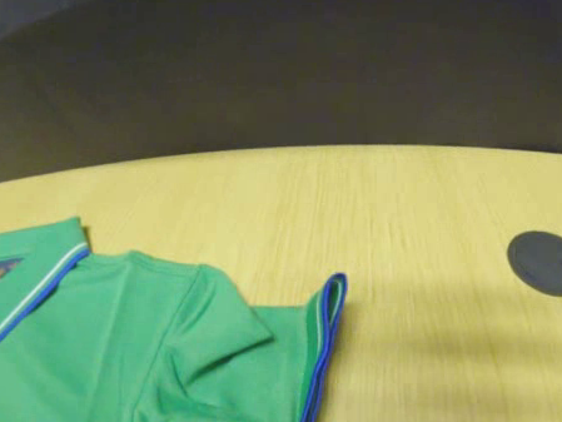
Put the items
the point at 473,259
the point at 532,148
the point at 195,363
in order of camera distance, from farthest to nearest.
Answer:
the point at 532,148
the point at 473,259
the point at 195,363

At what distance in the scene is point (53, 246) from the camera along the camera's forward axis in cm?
26.0

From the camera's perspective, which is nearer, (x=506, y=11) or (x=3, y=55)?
(x=506, y=11)

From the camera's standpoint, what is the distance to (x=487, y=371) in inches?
5.55

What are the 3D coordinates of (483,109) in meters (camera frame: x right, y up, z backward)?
(0.156, 0.098, -0.281)

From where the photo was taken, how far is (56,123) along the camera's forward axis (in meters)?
0.329

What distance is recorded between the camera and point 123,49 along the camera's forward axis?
0.869 ft

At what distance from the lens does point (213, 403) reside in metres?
0.156

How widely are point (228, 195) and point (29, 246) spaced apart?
6.48 inches

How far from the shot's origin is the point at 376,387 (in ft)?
0.476

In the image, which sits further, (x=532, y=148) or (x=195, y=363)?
(x=532, y=148)

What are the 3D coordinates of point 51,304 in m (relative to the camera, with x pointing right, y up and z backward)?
(-0.151, -0.062, -0.224)

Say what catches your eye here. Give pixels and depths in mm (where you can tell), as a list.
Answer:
- blue-and-white trimmed collar (28, 291): 227 mm
- light wooden table (498, 411): 124 mm
- green polo shirt (45, 411): 158 mm
- blue-edged cuff (327, 326)

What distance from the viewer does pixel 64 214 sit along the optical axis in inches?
12.40

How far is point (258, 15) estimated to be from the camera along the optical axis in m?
0.240

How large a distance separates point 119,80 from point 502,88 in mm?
293

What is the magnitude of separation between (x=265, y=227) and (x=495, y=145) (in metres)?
0.214

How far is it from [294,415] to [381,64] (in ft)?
0.834
